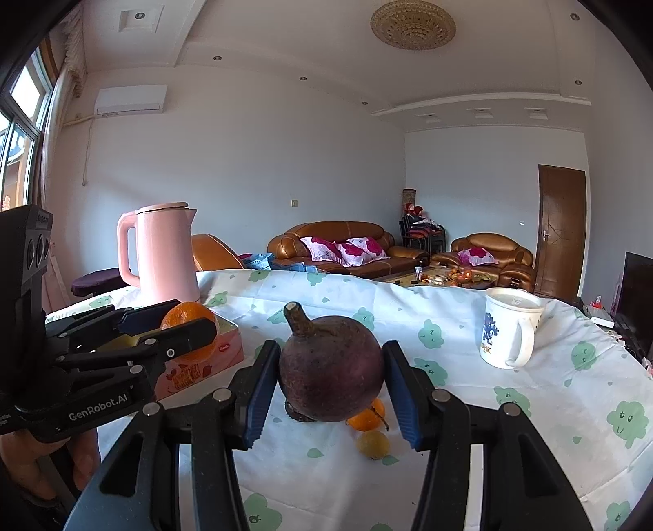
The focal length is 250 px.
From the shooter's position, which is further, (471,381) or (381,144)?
(381,144)

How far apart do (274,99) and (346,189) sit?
5.551 ft

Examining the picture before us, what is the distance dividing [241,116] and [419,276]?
8.473 feet

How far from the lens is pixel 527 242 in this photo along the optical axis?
300.1 cm

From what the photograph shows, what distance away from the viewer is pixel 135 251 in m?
1.864

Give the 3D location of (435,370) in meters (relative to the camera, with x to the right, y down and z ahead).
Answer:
(0.135, 0.114, 0.286)

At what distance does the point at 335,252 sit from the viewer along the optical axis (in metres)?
2.713

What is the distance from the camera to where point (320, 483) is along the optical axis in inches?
5.68

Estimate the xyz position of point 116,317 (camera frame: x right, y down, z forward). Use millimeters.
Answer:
(-158, 26, 134)

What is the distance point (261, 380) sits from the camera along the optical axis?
87 millimetres

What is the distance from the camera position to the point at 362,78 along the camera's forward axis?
2.502 metres

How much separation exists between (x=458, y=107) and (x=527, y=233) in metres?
2.218

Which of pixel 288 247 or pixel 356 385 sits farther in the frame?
pixel 288 247

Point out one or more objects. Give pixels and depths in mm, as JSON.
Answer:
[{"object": "yellowish fruit", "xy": [372, 444], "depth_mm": 168}, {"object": "dark purple mangosteen", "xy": [331, 373], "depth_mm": 90}, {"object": "white mug", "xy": [508, 331], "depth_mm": 260}]

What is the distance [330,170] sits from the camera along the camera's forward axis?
129.88 inches

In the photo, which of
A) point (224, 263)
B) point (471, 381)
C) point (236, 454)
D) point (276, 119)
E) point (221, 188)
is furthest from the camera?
point (276, 119)

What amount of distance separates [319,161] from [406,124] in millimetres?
2128

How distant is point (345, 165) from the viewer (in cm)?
345.3
